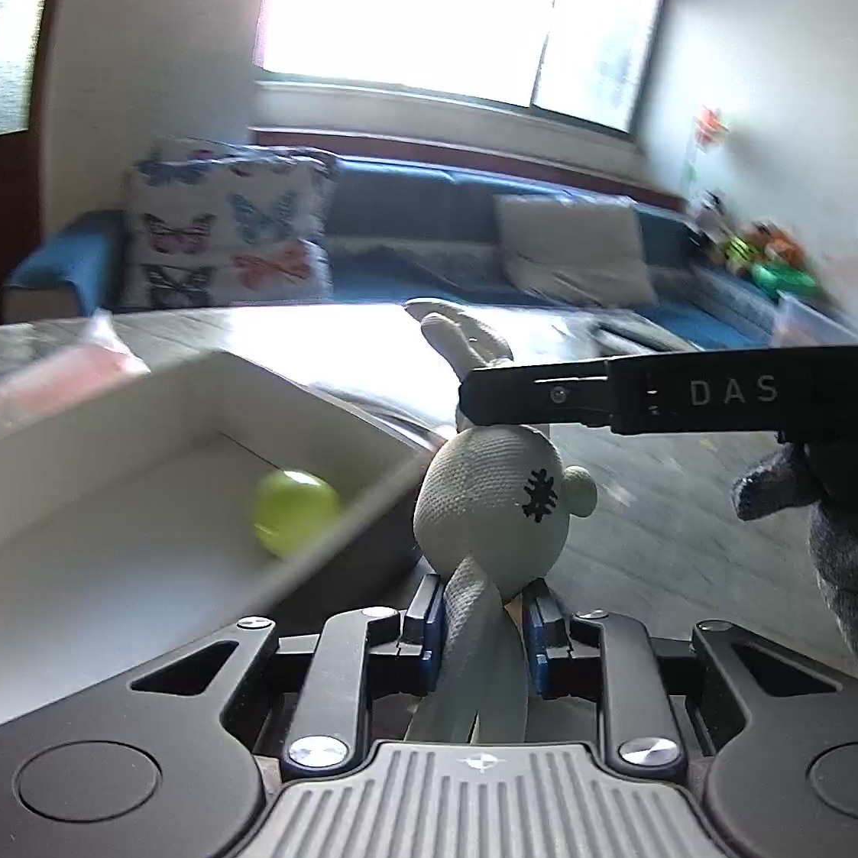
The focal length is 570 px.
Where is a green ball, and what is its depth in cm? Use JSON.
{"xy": [294, 511], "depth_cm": 27.6}
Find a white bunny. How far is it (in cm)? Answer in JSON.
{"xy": [493, 503], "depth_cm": 14.0}
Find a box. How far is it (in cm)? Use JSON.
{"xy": [61, 511], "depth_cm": 27.6}
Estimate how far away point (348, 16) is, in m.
1.889
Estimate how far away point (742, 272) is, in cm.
205.2
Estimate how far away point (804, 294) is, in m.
1.840
